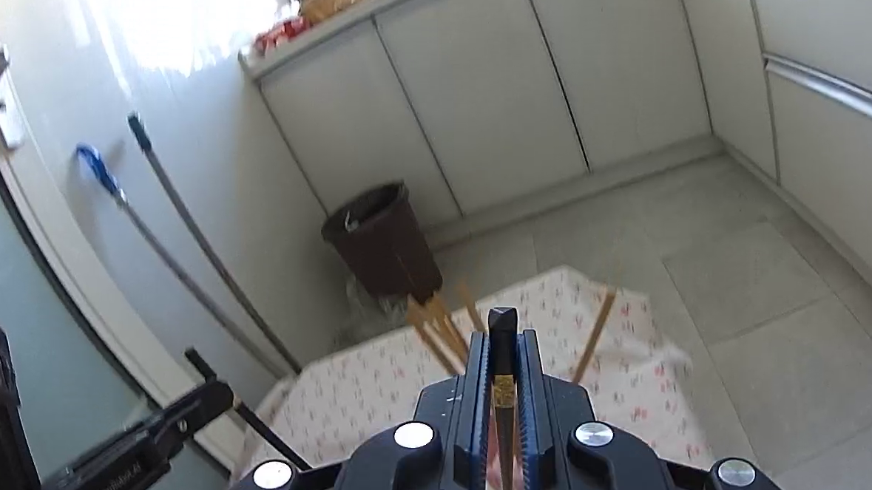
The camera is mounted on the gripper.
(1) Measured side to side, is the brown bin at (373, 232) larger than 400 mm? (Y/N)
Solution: N
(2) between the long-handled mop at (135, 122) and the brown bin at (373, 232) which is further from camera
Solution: The brown bin
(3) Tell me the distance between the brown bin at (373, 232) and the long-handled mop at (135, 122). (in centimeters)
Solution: 62.2 cm
